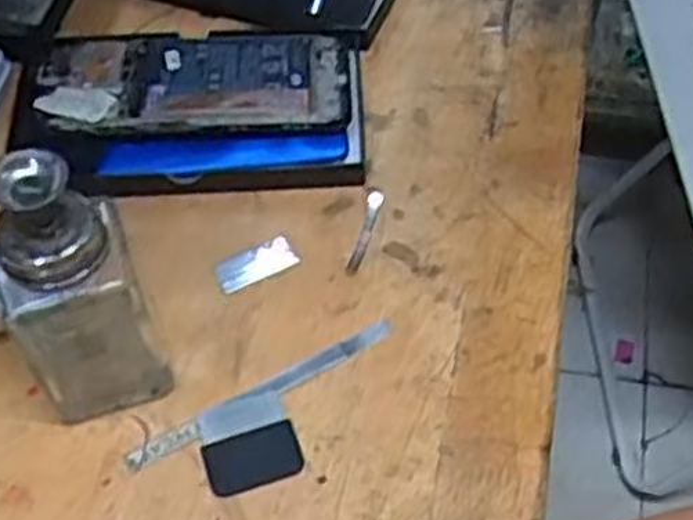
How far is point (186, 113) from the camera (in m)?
0.51
